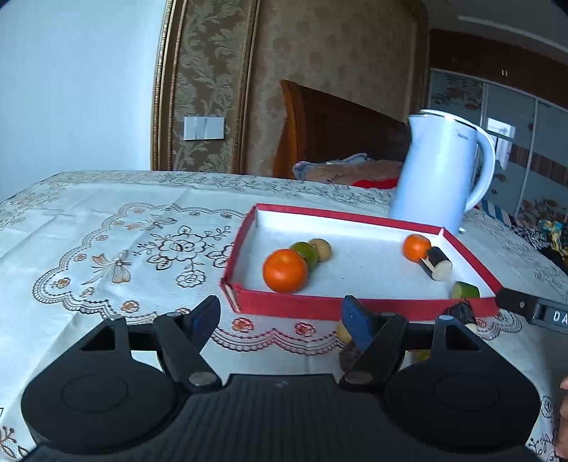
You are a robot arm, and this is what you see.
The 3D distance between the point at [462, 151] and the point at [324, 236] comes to 12 inches.
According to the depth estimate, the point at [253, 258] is 12 inches from the camera.
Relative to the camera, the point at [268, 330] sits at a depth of 8 inches.
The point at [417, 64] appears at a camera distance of 88 inches.
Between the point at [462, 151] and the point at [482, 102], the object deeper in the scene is the point at [482, 102].
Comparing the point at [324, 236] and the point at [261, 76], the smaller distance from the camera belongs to the point at [324, 236].
